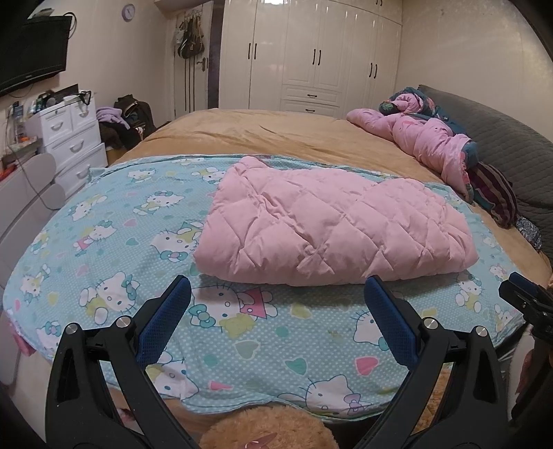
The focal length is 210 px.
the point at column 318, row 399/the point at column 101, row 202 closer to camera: point at column 318, row 399
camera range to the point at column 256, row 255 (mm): 266
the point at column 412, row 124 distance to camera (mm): 1067
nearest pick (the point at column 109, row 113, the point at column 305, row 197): point at column 305, row 197
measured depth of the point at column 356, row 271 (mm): 277
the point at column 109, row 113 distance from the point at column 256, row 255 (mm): 1812
